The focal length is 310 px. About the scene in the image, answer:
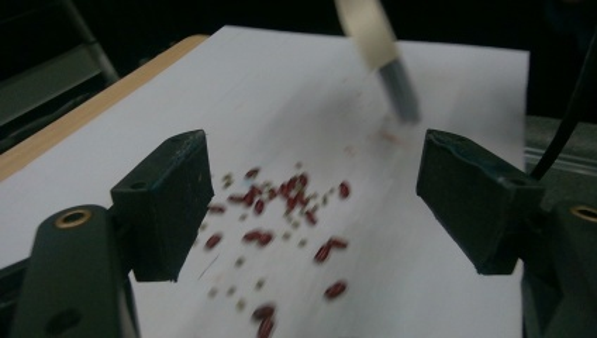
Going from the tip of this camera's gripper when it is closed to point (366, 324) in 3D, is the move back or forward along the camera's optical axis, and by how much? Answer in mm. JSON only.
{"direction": "forward", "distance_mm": 87}

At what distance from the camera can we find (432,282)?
0.681 feet

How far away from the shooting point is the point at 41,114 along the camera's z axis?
1.526m

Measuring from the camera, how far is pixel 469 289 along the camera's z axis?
7.96 inches

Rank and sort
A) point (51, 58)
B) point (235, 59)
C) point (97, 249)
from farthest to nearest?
1. point (51, 58)
2. point (235, 59)
3. point (97, 249)

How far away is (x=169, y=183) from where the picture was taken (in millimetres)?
80

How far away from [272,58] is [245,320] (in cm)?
38.7

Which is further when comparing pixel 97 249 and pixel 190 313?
pixel 190 313

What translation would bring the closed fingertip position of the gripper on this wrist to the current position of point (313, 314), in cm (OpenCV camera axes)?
(0.5, 10.1, 9.4)

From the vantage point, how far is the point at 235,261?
0.776 feet

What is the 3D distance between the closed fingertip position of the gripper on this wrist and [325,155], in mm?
202

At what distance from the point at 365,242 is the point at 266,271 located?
0.078 meters

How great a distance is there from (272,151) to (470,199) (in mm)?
250

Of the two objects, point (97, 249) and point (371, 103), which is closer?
point (97, 249)

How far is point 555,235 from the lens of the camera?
0.067 m

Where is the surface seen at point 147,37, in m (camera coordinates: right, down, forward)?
(-0.750, -0.654, 1.501)

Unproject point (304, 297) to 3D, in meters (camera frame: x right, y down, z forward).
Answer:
(0.004, 0.089, 0.211)

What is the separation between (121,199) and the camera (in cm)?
7.2

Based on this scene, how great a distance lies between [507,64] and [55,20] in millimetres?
1771

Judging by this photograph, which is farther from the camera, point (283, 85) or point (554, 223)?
point (283, 85)

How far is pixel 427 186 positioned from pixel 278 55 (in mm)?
429

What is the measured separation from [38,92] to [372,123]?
1.688 meters

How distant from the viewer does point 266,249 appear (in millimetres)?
240

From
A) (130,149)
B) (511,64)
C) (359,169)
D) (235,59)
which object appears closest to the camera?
(359,169)

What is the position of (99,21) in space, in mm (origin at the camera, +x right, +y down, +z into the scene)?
(-982, -727, 1491)

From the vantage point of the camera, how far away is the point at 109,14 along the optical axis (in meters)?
1.514

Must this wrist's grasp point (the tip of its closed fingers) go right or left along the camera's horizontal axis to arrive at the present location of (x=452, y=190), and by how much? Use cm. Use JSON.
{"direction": "right", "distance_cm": 4.2}
